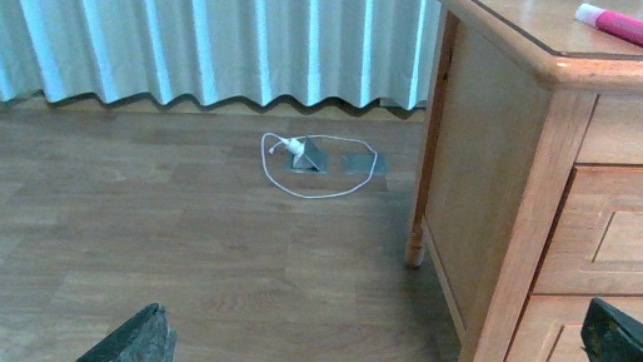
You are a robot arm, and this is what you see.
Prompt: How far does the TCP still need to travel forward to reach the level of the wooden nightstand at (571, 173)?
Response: 323 millimetres.

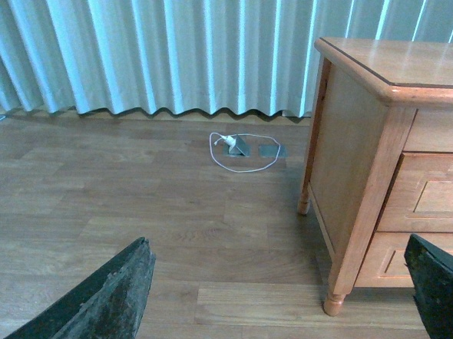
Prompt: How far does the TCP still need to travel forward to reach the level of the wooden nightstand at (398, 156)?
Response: 318 millimetres.

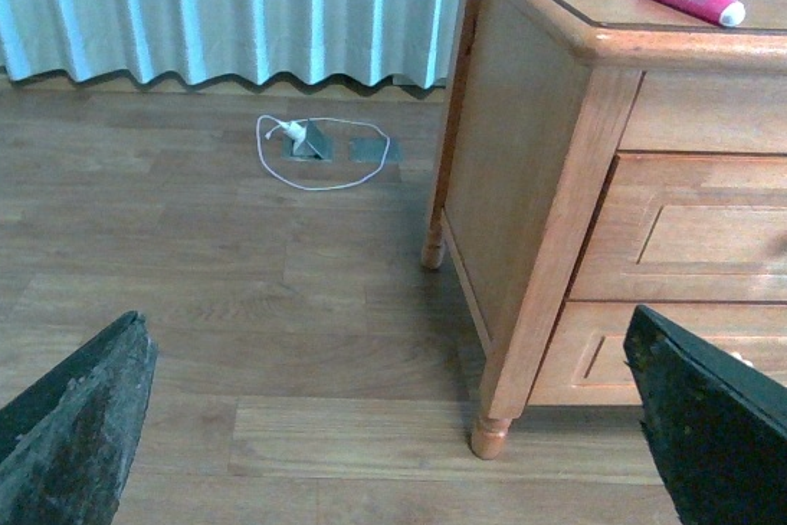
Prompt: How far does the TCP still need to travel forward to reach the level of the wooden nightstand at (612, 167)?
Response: 320 millimetres.

